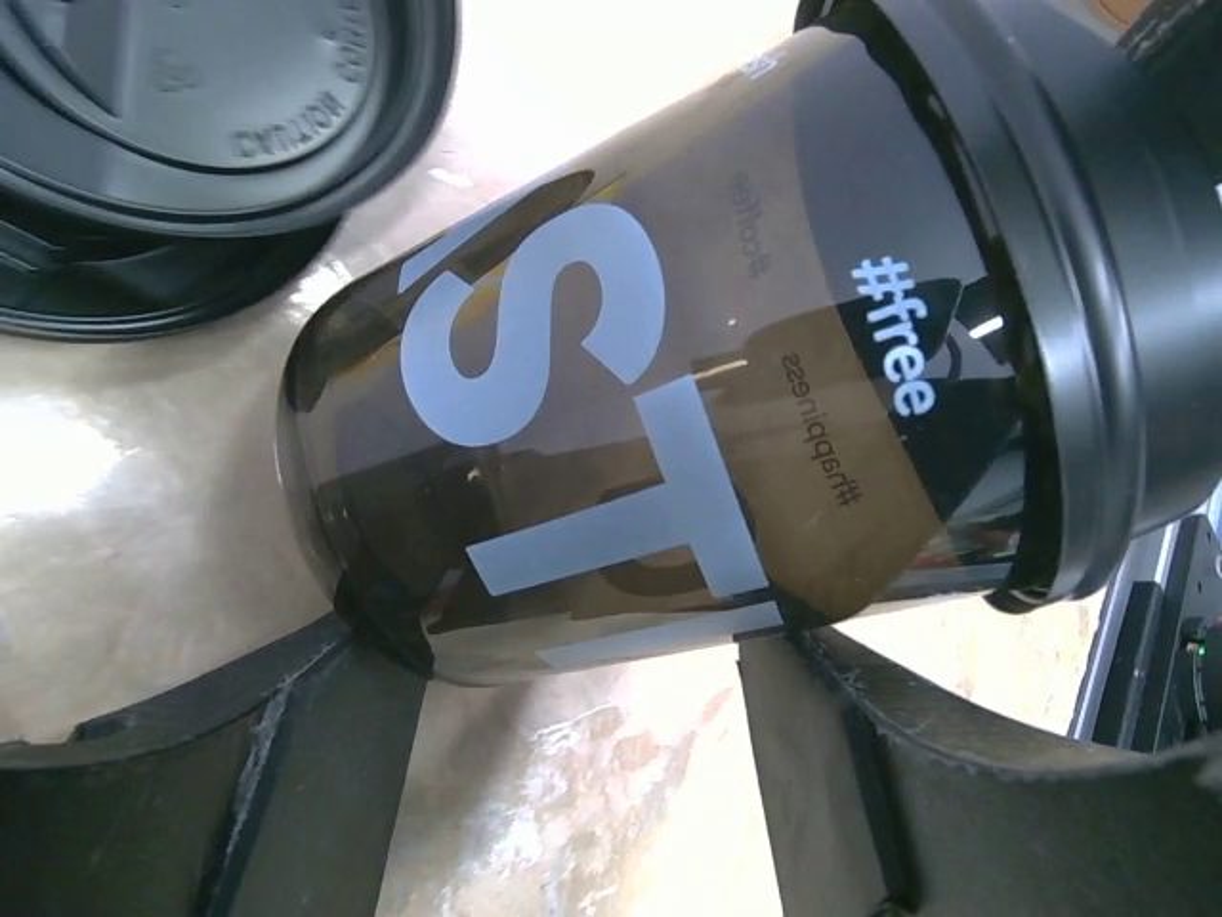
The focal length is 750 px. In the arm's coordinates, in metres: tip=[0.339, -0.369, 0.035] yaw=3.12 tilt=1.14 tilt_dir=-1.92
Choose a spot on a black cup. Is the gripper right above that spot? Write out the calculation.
Black cup: at (631, 383)
Going straight down, the gripper lands at: (582, 587)
Gap right in the picture ≈ -0.035 m, after correcting for the viewing angle (in raw pixels, the point is right of the landing spot)
Gap up in the picture ≈ 0.019 m
Picture right, in the arm's axes = (cos(yaw), sin(yaw)) = (cos(3.12), sin(3.12)) = (-1.000, 0.022)
Picture up, in the arm's axes = (-sin(yaw), cos(yaw)) = (-0.022, -1.000)
Move = gap right × picture right + gap up × picture up = -0.035 × (-1.000, 0.022) + 0.019 × (-0.022, -1.000) = (0.035, -0.020) m
Target = tip + move = (0.339, -0.369) + (0.035, -0.020) = (0.374, -0.389) m
Length of the move = √(0.035² + (-0.020)²) = 0.040 m
Lined up (within 0.02 m)? 0.040 ≥ 0.02, so no
